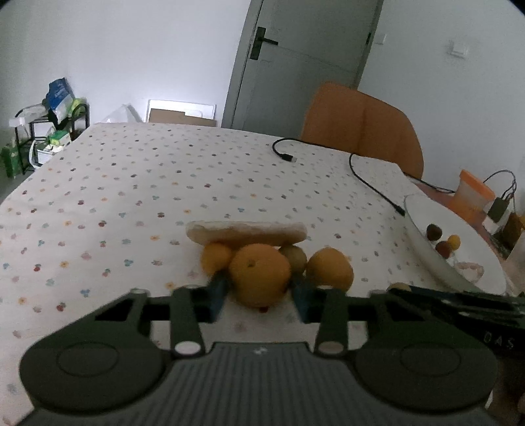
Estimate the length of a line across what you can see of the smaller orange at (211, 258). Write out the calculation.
Physical span ≈ 2.5 cm
Endpoints: (200, 265), (231, 248)
Span in the image = √((231 - 200)² + (265 - 248)²) = 35 px
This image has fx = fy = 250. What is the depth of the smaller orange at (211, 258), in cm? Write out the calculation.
Depth = focal length × physical span / span in the image = 250 × 2.5 / 35 = 17.9 cm
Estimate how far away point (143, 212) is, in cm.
20.7
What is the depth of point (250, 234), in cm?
17.1
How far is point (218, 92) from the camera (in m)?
1.426
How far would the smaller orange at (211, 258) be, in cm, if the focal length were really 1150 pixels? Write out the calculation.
Depth = focal length × physical span / span in the image = 1150 × 2.5 / 35 = 82.1 cm
